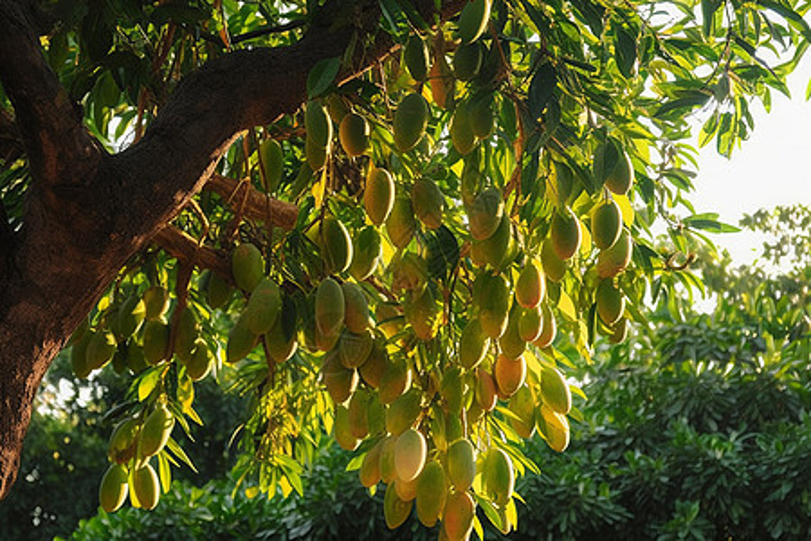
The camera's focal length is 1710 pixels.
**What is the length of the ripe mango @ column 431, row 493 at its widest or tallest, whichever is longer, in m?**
0.11 metres

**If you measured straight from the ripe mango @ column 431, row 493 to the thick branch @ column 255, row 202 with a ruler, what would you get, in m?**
0.94 metres

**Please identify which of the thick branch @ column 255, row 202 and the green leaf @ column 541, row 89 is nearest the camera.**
the green leaf

